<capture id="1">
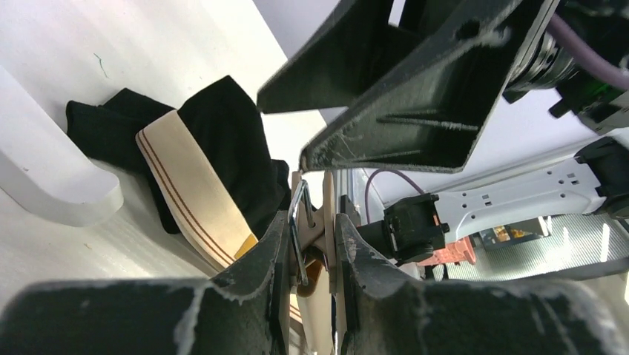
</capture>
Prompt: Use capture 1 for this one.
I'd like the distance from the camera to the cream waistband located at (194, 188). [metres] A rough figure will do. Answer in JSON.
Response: {"value_m": 0.20}

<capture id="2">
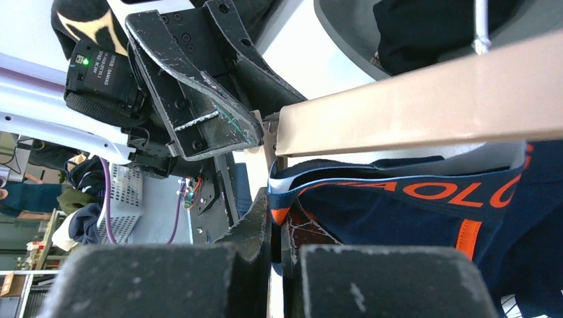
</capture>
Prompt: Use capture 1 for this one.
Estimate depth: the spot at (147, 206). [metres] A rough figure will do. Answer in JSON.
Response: {"value_m": 0.21}

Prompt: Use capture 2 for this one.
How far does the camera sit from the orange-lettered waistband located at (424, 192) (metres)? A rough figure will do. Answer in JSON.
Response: {"value_m": 0.13}

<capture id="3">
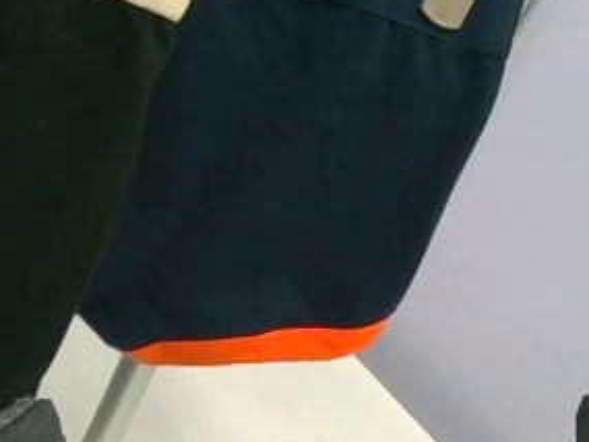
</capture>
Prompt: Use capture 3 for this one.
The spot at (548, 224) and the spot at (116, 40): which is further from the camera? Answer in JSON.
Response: {"value": "spot at (548, 224)"}

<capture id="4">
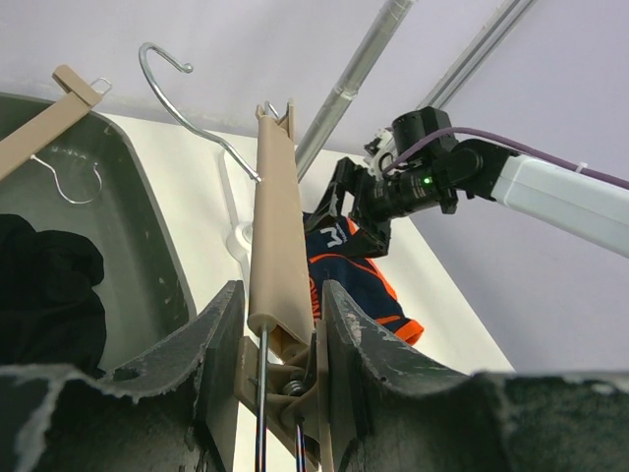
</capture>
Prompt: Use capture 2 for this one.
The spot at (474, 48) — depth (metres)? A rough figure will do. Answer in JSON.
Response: {"value_m": 0.23}

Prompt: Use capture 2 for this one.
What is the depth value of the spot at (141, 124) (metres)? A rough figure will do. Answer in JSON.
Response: {"value_m": 0.31}

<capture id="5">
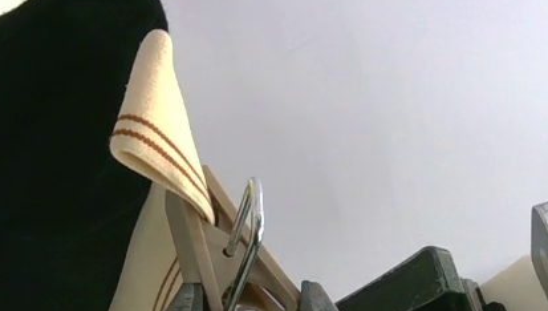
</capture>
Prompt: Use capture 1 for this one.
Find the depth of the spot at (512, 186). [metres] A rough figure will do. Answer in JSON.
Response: {"value_m": 0.43}

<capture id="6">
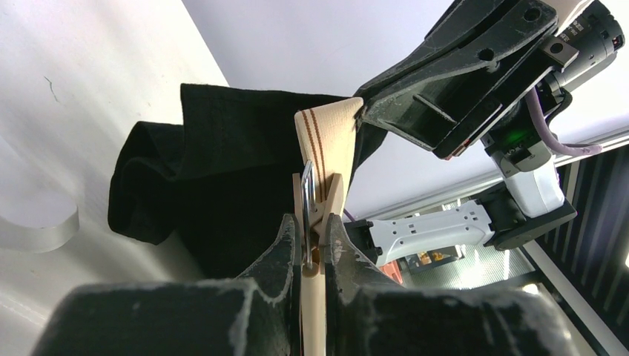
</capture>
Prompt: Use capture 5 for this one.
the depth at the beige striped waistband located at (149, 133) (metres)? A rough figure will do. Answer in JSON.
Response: {"value_m": 0.13}

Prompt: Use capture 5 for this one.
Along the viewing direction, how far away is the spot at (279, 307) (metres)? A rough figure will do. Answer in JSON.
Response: {"value_m": 0.15}

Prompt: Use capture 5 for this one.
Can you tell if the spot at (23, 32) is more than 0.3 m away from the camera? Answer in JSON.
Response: {"value": false}

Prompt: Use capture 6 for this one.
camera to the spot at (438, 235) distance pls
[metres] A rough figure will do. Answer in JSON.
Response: {"value_m": 0.50}

